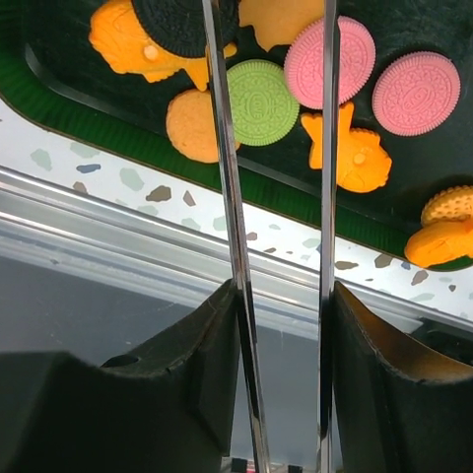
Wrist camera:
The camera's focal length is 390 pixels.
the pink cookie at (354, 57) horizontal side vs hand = Right.
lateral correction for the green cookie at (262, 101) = Left.
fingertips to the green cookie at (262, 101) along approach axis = 9.9 cm.
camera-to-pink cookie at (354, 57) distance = 18.0 cm.
